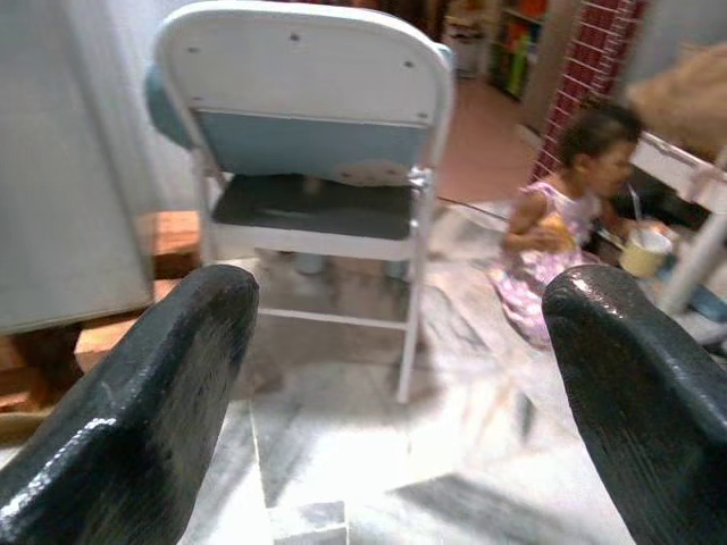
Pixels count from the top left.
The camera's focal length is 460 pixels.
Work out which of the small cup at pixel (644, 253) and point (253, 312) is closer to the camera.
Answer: point (253, 312)
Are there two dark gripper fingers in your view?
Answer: Yes, there are.
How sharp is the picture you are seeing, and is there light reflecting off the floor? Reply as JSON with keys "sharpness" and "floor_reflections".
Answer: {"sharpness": "blurry", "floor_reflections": true}
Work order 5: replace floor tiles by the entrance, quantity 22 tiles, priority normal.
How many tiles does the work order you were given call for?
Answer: The work order calls for 22 tiles.
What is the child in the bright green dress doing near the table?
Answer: The child's dress is pink and white rather than bright green, and they are by a cup with a straw.
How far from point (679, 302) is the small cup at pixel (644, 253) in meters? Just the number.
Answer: 0.215
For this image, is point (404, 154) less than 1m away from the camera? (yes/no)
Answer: Yes
